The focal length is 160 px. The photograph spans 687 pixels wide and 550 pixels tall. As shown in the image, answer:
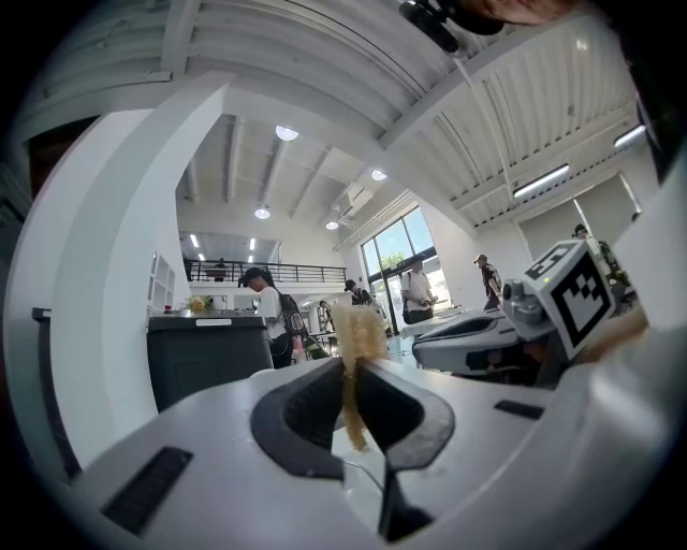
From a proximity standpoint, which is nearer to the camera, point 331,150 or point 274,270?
point 331,150

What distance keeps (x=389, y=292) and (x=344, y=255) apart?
10.508 feet

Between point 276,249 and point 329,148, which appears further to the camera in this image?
point 276,249

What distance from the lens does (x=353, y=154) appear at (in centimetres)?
129.6

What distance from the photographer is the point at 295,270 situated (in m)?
6.981

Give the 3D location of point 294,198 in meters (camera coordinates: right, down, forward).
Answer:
(-2.036, -3.039, 5.959)

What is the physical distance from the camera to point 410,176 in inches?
66.79

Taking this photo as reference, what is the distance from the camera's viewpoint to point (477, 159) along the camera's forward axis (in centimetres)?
151.6

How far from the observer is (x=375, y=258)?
691.6cm

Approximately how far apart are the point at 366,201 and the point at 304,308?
512.2cm

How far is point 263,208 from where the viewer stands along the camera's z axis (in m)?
5.194

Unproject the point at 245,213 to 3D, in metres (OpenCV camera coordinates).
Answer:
(-4.010, -2.427, 5.622)

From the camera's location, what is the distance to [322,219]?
7.154 m

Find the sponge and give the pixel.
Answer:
(354, 334)

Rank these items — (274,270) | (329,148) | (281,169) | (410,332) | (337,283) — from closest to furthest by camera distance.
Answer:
(410,332) < (329,148) < (281,169) < (274,270) < (337,283)

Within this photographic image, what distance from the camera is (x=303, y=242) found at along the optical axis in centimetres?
717.8

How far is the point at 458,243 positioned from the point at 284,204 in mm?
6450

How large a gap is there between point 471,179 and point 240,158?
6078 millimetres
